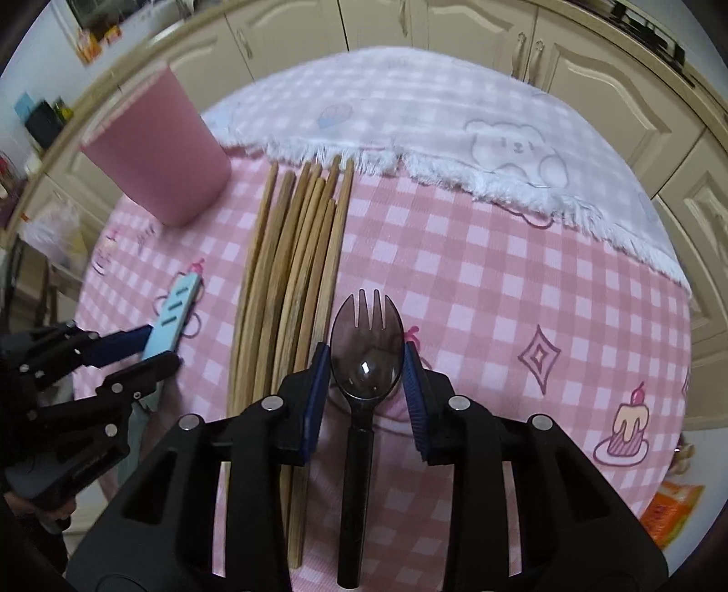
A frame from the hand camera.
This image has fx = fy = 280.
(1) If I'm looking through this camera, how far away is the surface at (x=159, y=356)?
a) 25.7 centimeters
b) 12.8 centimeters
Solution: b
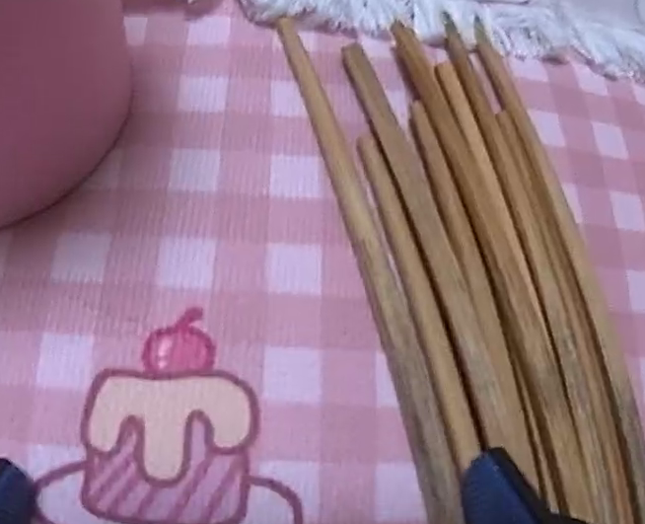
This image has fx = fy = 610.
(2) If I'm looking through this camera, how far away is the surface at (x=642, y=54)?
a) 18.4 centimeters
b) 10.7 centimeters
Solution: a
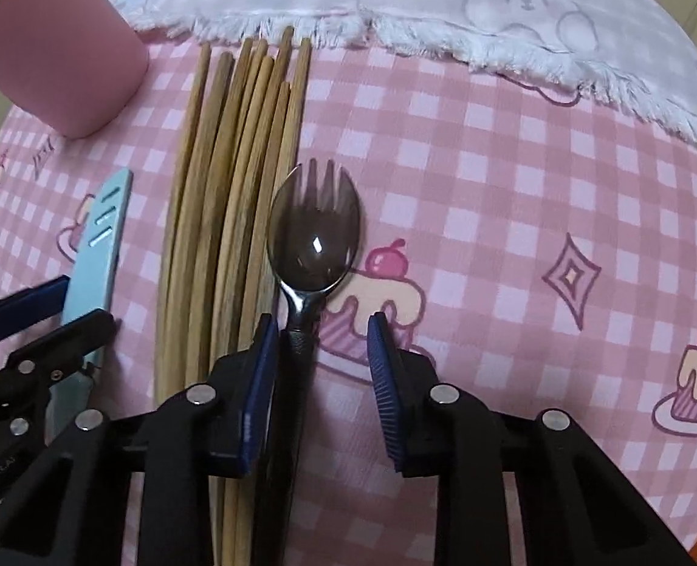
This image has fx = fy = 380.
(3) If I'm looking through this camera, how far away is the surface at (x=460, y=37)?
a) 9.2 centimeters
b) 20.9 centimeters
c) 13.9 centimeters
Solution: c
